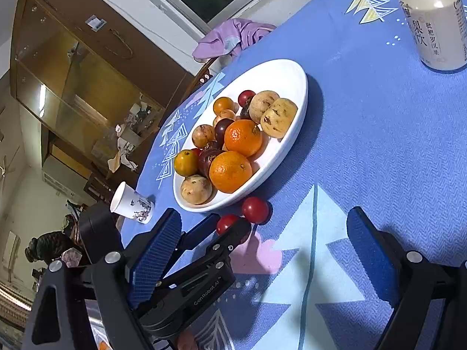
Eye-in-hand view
Q1. Starting above the smaller red tomato at column 256, row 210, does the gripper need to move right in the image to reach the white paper cup?
A1. No

Q2. In a camera frame with z pointing forward, is the z-offset from the white paper cup to the smaller red tomato at column 256, row 210 positive or negative?
A2. Negative

Q3. Tap the smaller red tomato at column 256, row 210 on its side nearest the white paper cup. Does it scoot left or right as the camera sees it?
A3. Right

